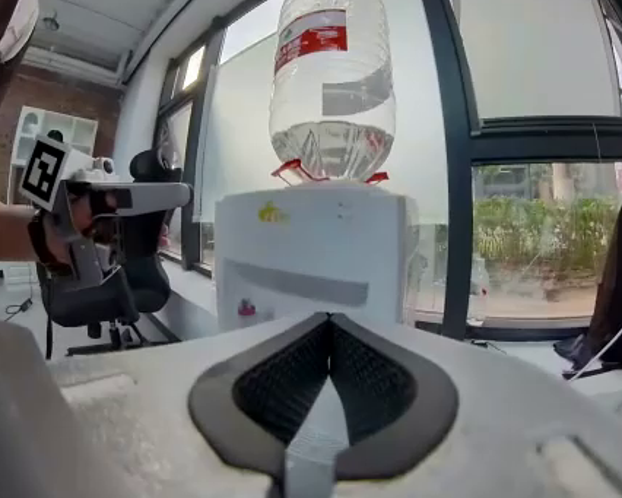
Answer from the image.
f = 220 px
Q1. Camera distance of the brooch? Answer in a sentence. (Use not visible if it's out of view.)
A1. not visible

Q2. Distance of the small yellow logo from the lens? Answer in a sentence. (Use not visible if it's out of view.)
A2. The distance from the camera to the small yellow logo comes out to 0.284 m.

